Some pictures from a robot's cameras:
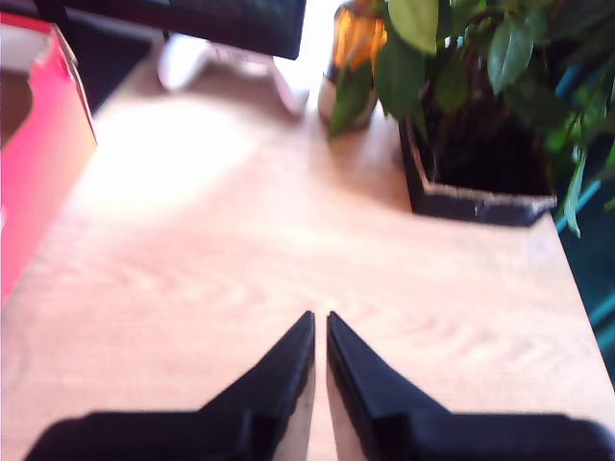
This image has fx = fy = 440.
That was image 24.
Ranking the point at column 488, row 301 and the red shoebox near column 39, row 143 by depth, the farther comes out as the point at column 488, row 301.
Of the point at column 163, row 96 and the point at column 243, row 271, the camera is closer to the point at column 243, row 271.
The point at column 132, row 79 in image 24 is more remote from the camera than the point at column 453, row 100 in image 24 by 12.4 cm.
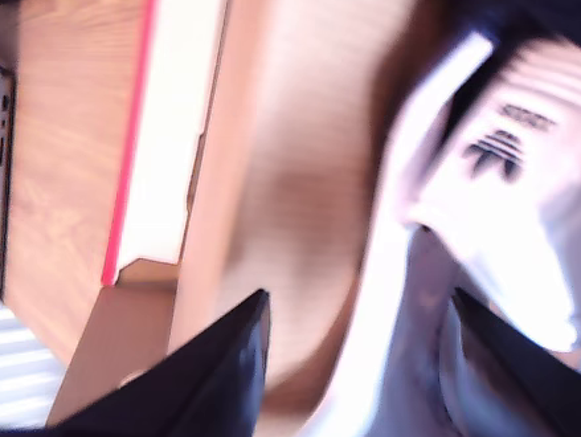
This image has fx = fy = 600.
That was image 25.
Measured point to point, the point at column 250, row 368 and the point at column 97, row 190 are 38.1 cm apart.
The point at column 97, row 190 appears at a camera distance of 46.7 cm.
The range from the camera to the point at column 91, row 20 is 47.4 cm.
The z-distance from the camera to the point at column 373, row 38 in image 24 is 38.1 cm.
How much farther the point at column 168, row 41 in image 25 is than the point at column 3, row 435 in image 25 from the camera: 26.4 cm.
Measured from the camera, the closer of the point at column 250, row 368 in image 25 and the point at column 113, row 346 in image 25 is the point at column 250, row 368 in image 25.
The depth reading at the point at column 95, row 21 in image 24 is 52.8 cm.
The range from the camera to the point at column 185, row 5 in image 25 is 32.1 cm.
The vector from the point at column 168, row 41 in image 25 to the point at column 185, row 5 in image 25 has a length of 2.1 cm.
